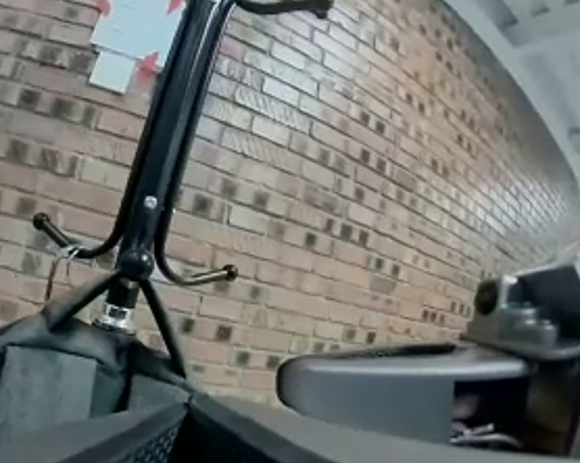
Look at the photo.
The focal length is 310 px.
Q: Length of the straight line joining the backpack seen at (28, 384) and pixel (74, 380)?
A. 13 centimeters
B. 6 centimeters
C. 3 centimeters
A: C
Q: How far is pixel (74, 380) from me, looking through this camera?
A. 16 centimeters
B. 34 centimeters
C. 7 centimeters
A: A
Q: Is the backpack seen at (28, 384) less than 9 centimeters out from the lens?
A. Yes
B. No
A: B
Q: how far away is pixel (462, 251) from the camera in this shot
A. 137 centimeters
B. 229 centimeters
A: A
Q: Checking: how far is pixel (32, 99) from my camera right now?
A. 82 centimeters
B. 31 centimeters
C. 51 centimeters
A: C
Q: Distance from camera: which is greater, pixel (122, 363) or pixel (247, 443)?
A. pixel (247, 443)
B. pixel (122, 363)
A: B
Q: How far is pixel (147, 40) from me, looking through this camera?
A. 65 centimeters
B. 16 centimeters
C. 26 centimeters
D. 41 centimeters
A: A
